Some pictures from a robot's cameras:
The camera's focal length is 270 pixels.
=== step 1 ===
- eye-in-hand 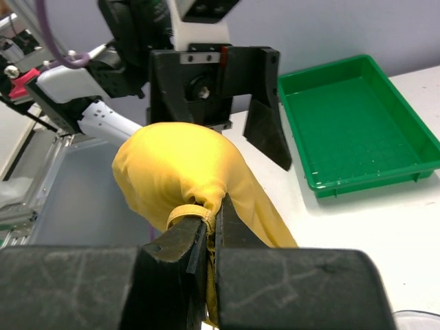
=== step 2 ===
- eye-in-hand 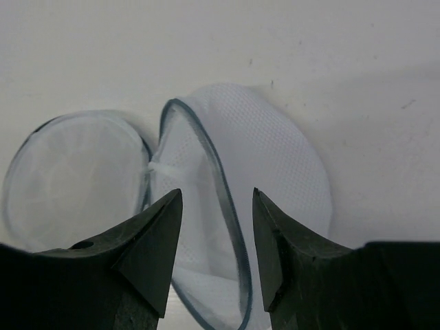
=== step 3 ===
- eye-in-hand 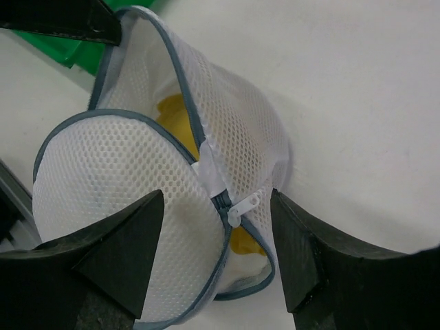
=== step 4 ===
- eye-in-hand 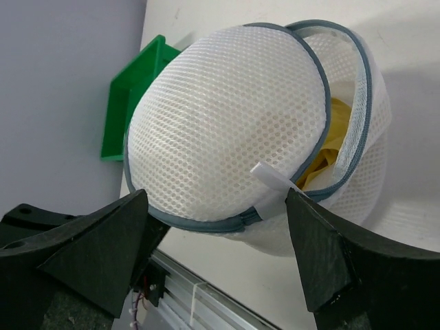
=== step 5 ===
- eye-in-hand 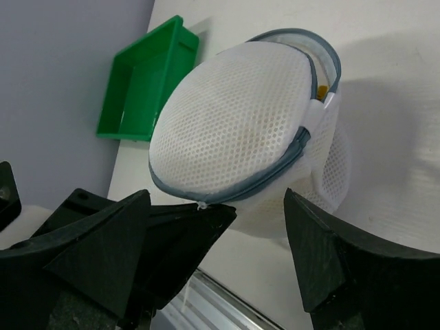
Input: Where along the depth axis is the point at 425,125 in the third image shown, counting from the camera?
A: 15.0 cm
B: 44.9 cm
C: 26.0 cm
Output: C
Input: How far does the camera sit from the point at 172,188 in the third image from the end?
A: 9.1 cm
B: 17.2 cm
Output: B
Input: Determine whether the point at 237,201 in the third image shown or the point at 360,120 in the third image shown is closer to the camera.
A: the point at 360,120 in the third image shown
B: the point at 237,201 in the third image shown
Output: B
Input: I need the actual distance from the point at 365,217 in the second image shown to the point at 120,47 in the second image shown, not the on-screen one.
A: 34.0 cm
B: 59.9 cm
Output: A
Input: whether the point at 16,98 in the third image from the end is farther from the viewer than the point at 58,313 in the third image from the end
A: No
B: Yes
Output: B
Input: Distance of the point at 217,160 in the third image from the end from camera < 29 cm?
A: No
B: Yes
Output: B
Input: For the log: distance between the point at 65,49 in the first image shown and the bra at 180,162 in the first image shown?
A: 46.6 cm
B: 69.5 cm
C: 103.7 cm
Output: B
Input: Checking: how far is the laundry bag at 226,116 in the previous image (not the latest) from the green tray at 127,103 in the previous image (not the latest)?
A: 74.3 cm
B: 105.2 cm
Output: A
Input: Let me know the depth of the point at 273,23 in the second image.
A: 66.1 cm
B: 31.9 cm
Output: B
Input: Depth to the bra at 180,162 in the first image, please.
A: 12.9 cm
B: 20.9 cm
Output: A
